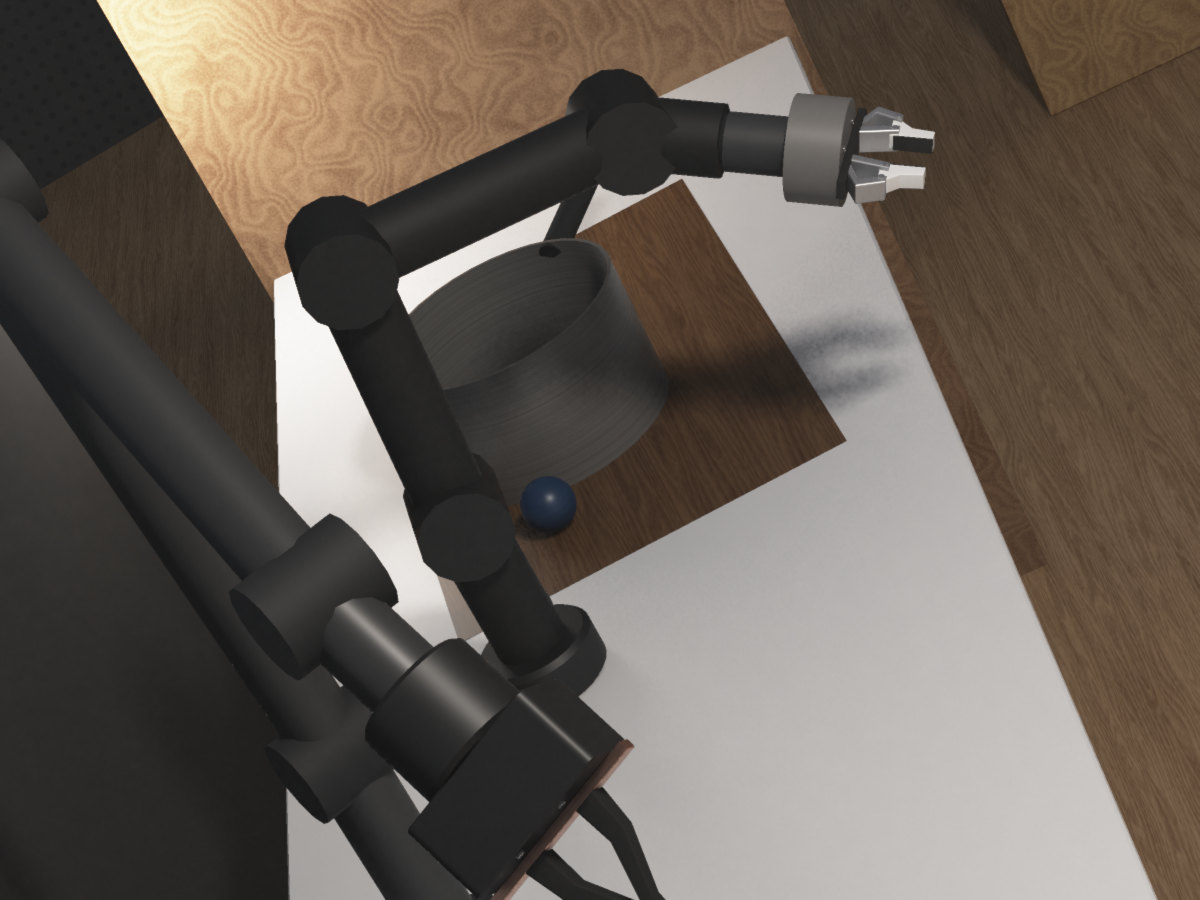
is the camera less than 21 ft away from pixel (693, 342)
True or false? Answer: True.
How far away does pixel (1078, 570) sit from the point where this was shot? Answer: Approx. 10.8 ft.
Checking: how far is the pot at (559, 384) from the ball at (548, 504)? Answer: Approx. 0.3 ft.
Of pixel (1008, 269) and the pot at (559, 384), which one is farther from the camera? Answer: Pixel (1008, 269).
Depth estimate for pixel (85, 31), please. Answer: Approx. 18.1 ft.
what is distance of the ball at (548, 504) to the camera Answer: Approx. 8.0 ft.
